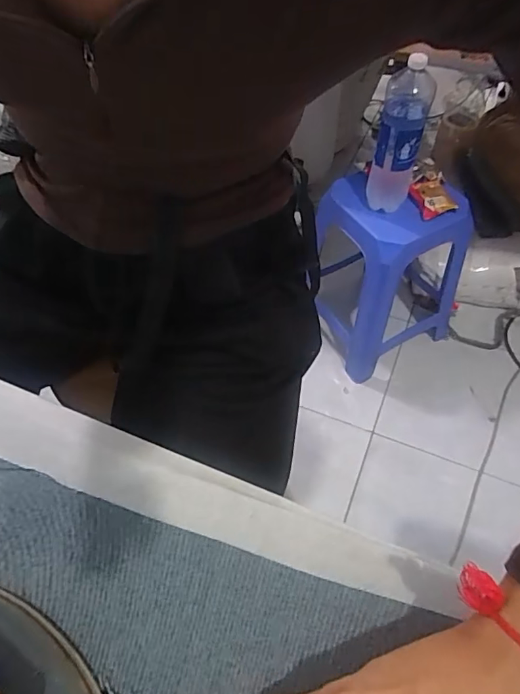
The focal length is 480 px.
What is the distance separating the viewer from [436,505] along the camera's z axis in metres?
1.16

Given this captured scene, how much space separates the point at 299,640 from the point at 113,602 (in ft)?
0.44

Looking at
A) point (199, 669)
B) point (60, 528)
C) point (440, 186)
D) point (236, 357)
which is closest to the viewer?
point (199, 669)

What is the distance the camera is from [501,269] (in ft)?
4.84

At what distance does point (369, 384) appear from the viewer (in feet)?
4.60

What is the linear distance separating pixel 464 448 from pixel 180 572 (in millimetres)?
1106

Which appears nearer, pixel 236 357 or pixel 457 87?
pixel 236 357

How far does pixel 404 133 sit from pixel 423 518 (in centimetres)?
86.5

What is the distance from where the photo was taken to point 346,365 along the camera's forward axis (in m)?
1.43

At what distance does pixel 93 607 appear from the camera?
341 millimetres

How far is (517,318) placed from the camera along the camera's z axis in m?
1.56

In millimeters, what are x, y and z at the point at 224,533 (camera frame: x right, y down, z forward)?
(-27, 142, 364)

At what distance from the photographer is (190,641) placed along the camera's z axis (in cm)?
32.6

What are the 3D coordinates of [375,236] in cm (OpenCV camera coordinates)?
(26.4, -25.4, 109.7)

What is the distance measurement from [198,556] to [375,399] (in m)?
1.08

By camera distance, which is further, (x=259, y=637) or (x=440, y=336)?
(x=440, y=336)

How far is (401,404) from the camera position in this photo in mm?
1360

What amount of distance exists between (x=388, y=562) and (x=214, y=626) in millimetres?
130

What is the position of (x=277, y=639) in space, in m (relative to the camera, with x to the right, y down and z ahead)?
(0.012, 0.199, 0.325)

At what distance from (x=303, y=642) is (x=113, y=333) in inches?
13.26

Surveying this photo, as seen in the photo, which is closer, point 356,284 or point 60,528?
point 60,528

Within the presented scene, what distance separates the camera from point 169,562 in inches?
14.02

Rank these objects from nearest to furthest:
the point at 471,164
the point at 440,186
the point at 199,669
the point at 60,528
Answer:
1. the point at 199,669
2. the point at 60,528
3. the point at 440,186
4. the point at 471,164
